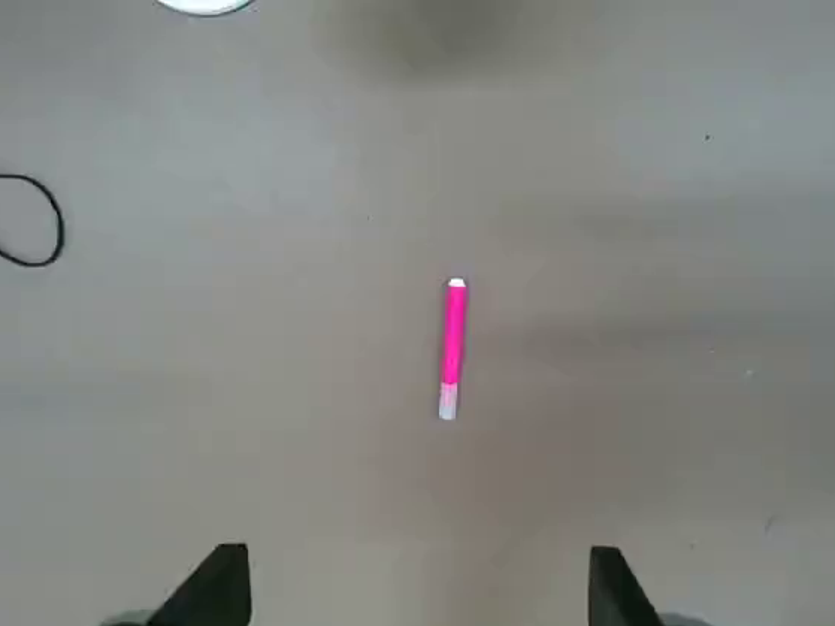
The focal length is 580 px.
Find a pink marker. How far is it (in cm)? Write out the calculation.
Position in the image: (456, 298)
Edges: (448, 419), (457, 279)
Span in pixels = √((457 - 448)² + (419 - 279)²) = 140 px
Actual span ≈ 13.3 cm
Distance from the camera = focal length · actual span / span in pixels = 580 · 13.3 / 140 = 55.1 cm
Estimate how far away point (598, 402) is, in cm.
56.3
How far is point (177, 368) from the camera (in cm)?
54.1
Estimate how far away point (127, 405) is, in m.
0.551
